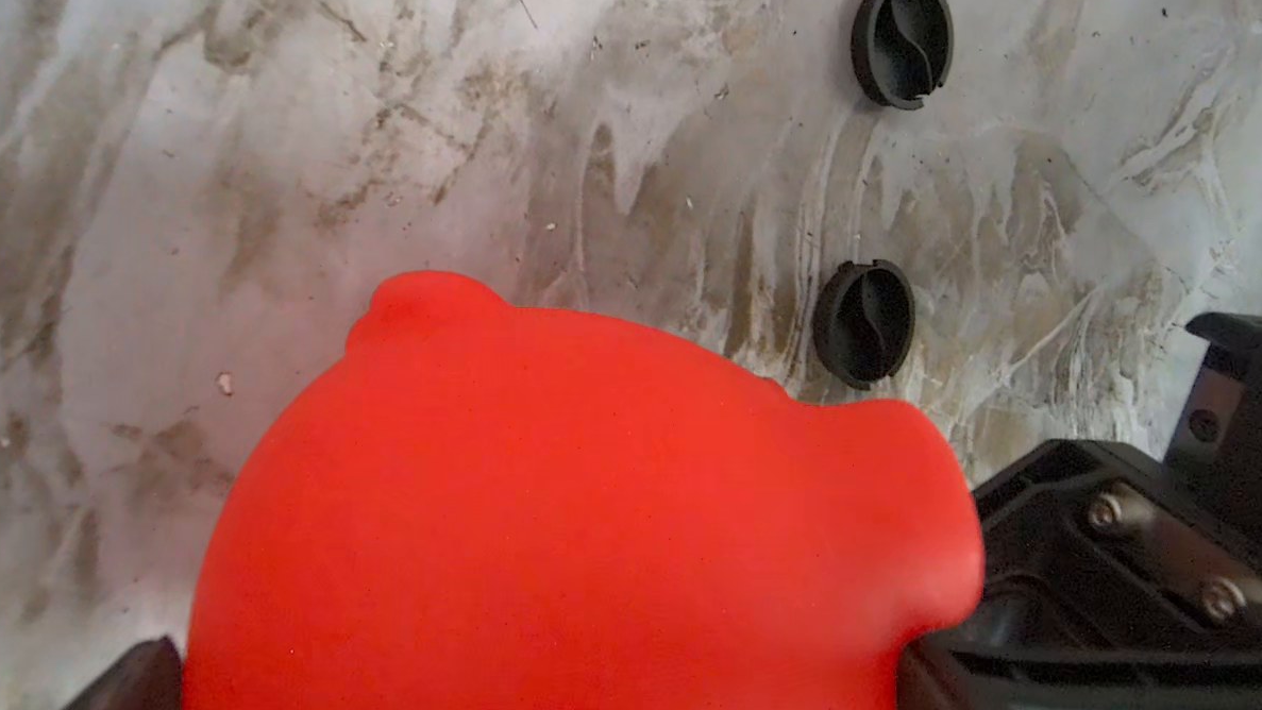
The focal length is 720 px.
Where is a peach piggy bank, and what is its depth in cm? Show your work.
Position in the image: (574, 580)
Edges: (201, 576), (981, 576)
Size in the image = 981 - 201 = 780 px
Real size: about 9.0 cm
Distance = focal length * real size / size in the image = 720 * 9.0 / 780 = 8.3 cm
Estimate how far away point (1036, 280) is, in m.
0.252
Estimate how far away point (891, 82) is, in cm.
20.5
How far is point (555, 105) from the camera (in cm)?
16.5
